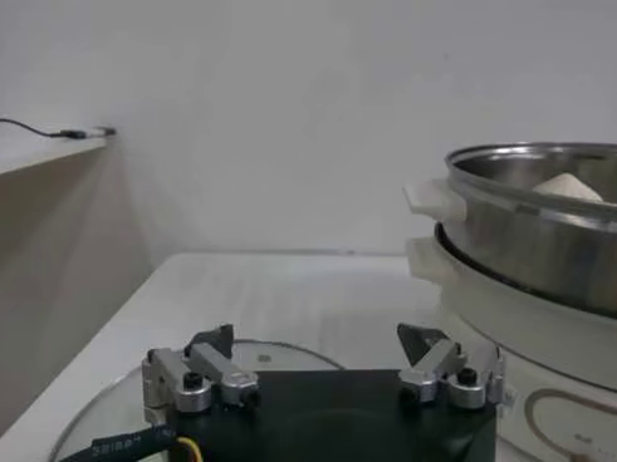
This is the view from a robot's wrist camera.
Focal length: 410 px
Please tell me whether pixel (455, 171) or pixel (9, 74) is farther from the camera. pixel (9, 74)
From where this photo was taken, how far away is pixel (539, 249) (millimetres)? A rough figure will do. 279
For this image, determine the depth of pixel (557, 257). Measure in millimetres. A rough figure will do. 272
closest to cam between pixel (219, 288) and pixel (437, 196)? pixel (437, 196)
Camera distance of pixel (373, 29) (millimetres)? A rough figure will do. 615
